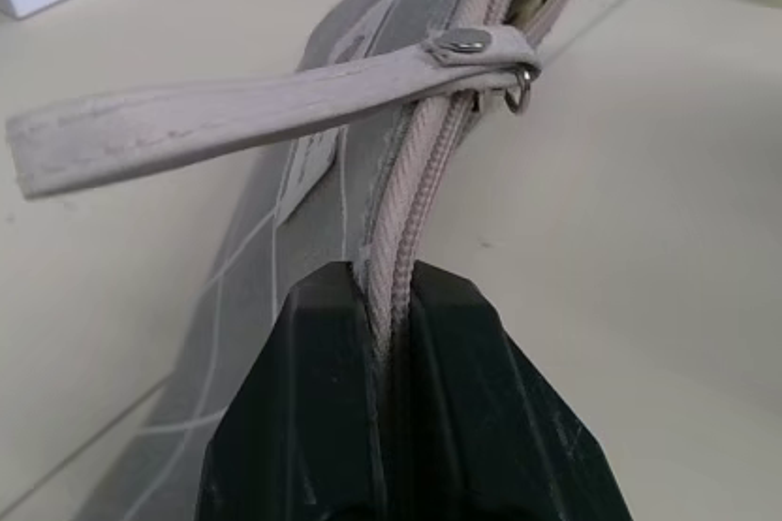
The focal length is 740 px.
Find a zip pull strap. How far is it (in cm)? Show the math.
Position in the image: (93, 142)
Edges: (13, 157), (533, 51)
Span in pixels = √((533 − 13)² + (157 − 51)²) = 531 px
Real span ≈ 6.5 cm
Depth = focal length × real span / span in pixels = 740 × 6.5 / 531 = 9.1 cm
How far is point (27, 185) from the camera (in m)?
0.085
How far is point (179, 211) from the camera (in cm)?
24.8
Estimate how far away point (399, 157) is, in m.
0.090
